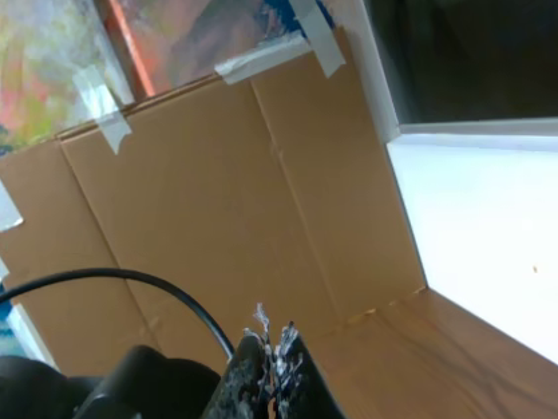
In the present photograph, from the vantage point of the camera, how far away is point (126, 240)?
0.859 m

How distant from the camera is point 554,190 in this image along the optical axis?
1.820ft

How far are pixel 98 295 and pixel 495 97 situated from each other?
0.805 metres

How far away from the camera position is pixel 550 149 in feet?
1.766

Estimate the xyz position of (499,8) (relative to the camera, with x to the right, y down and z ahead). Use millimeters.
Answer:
(308, -281, 617)

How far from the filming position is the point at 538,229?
60.6cm

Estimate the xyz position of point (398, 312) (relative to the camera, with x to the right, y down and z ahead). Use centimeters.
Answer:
(26.2, 22.7, 96.6)

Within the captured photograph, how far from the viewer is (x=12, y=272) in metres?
0.822

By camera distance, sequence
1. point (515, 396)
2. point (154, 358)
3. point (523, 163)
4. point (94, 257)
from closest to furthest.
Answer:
point (154, 358), point (523, 163), point (515, 396), point (94, 257)

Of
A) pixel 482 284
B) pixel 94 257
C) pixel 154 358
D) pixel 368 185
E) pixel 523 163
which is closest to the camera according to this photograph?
pixel 154 358

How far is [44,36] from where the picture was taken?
2.537 ft

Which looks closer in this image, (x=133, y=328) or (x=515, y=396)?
(x=515, y=396)

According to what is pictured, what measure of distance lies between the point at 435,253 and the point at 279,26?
22.29 inches

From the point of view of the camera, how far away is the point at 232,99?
0.863m

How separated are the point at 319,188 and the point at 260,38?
1.066 feet

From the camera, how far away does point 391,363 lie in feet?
2.671

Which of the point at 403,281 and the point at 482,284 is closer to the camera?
the point at 482,284

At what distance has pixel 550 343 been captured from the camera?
0.675m

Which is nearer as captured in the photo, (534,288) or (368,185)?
(534,288)

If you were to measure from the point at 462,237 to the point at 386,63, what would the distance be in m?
0.391

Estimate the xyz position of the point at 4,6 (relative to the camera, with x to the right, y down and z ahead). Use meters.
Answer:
(-0.491, -0.364, 0.752)

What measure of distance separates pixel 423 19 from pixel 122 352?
0.877 m

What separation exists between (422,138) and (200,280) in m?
0.524
